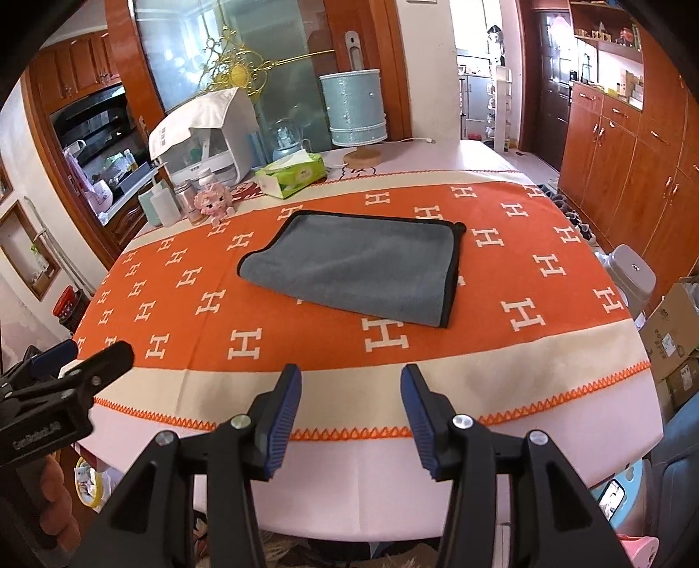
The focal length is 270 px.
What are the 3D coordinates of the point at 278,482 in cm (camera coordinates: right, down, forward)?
(-6.8, 17.4, 20.8)

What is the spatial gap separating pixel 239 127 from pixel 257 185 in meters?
0.203

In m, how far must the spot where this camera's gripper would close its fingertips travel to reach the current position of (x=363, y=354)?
0.159

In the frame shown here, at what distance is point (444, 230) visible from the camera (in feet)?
1.202

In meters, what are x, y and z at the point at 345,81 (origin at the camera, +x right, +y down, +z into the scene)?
(-0.009, -0.471, 0.431)

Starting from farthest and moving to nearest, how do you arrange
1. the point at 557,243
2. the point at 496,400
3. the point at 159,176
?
the point at 159,176 > the point at 557,243 > the point at 496,400

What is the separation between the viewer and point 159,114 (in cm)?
57.5

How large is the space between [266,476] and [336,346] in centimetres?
23.2

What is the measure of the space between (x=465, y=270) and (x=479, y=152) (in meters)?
0.506

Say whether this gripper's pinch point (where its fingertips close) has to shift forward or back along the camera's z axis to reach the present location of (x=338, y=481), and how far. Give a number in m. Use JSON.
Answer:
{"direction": "forward", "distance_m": 0.075}

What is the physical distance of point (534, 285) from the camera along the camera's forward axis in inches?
11.82

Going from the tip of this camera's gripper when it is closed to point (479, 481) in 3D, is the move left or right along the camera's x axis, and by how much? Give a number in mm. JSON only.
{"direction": "right", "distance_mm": 32}

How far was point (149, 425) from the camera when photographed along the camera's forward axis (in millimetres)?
256

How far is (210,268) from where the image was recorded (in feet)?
1.438

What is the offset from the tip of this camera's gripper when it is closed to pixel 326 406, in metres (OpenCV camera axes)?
(-0.025, 0.070, 0.125)

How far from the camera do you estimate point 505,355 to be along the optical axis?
0.251 m

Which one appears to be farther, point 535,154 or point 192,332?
point 535,154

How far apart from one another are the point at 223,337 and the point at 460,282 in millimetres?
322

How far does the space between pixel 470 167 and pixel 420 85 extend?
1.037ft

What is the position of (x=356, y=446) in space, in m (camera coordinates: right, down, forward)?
(0.006, 0.136, 0.224)

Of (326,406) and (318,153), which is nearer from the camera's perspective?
(326,406)

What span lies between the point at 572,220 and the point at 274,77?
1.967 m

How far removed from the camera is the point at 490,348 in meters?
0.260

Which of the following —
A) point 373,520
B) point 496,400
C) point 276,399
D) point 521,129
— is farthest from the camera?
point 521,129

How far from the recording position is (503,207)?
0.419 metres

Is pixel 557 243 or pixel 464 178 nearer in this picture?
pixel 557 243

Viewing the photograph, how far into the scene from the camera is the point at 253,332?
32.9 centimetres
